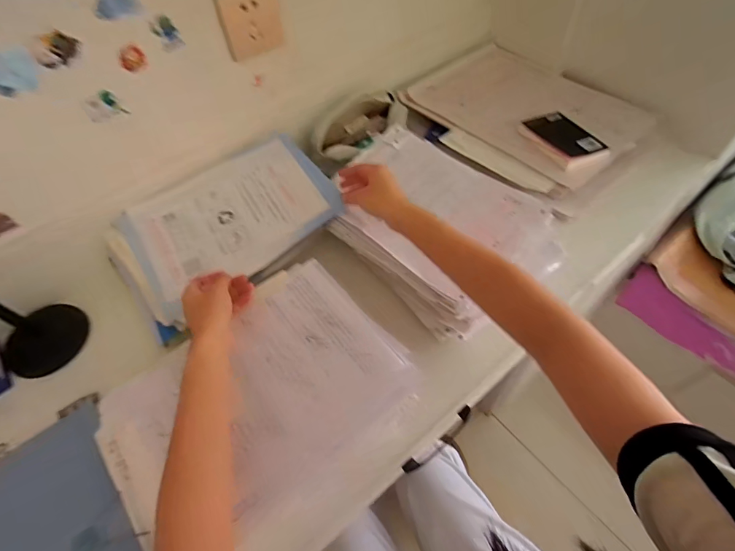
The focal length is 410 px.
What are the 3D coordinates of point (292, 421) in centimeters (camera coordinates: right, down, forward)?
(-8.1, 15.9, 44.2)

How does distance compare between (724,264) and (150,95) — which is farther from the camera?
(724,264)

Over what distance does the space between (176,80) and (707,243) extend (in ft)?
3.54

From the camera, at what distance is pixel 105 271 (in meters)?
0.61

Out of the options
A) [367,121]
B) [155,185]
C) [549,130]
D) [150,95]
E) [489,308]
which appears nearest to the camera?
[489,308]

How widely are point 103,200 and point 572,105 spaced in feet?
2.63

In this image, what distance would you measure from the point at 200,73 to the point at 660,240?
3.155 ft

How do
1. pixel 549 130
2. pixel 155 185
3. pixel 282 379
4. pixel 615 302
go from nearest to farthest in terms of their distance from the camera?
1. pixel 282 379
2. pixel 155 185
3. pixel 549 130
4. pixel 615 302

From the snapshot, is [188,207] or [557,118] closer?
[188,207]

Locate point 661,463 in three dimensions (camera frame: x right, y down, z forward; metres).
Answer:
(0.172, 0.110, 0.239)

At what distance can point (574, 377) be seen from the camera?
336 mm

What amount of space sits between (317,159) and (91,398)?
48.9 cm

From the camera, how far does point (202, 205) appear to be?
618mm

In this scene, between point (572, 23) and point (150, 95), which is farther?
point (572, 23)

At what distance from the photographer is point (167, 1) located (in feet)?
1.69

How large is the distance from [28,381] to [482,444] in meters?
1.03

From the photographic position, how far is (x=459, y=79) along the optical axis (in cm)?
78.7

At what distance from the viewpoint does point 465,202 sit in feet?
1.92

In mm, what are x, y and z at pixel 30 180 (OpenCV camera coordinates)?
(-431, -122, 523)

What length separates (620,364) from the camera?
31.8 cm

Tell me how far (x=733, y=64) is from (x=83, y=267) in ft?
3.35

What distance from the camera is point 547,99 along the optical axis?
757 millimetres

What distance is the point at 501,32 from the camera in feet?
3.06
